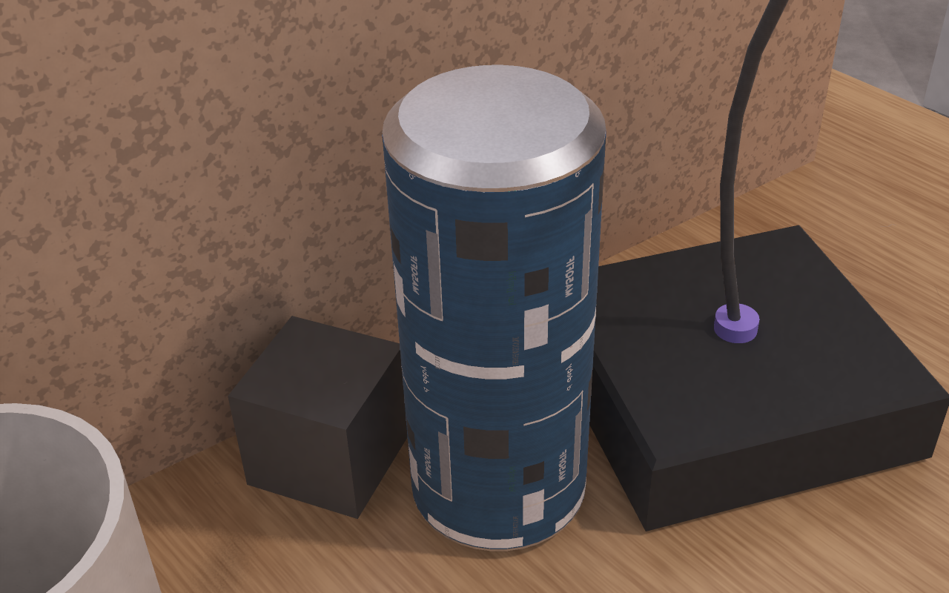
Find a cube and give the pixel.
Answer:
[321, 415]

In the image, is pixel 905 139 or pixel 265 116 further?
pixel 905 139

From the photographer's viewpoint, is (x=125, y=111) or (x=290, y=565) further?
(x=290, y=565)

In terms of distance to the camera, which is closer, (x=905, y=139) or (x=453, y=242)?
(x=453, y=242)

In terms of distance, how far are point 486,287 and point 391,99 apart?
0.311 feet

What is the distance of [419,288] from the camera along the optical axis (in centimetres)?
28.6

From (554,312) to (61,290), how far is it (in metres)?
0.13

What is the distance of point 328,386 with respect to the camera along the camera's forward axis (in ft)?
1.12

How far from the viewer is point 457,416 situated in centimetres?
30.6

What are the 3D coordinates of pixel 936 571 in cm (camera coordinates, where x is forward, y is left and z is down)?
(33.4, -13.2, 7.8)

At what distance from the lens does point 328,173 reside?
34.7cm

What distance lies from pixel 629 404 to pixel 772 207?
163mm

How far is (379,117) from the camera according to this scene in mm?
348

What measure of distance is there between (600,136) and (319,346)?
0.411 ft

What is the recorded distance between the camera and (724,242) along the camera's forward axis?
1.133 feet

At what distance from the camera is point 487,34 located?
0.35 meters

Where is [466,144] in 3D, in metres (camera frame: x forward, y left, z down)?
(0.264, 0.002, -0.034)

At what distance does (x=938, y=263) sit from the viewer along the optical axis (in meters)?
0.44
